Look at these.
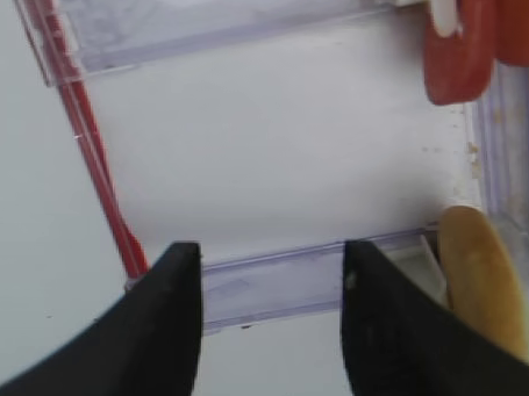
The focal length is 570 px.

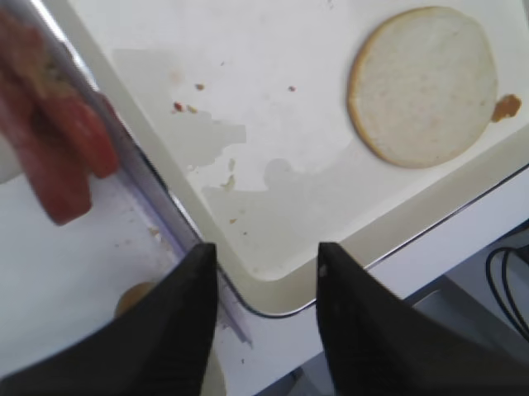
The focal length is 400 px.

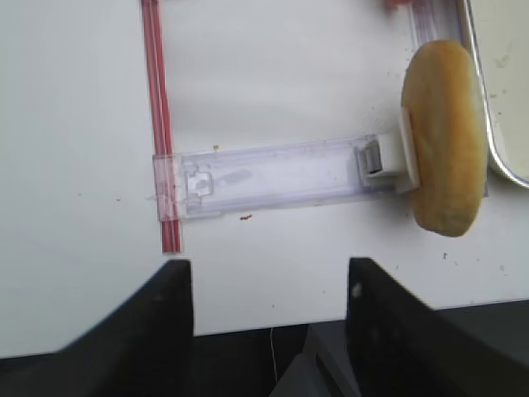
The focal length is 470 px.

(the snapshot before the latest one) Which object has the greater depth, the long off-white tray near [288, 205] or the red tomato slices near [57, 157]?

the long off-white tray

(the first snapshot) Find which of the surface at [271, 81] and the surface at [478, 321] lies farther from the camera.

the surface at [271, 81]

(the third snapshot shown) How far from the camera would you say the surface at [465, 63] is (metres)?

~0.194 m

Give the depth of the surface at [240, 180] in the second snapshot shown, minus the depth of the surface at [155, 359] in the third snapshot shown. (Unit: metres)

0.144 m

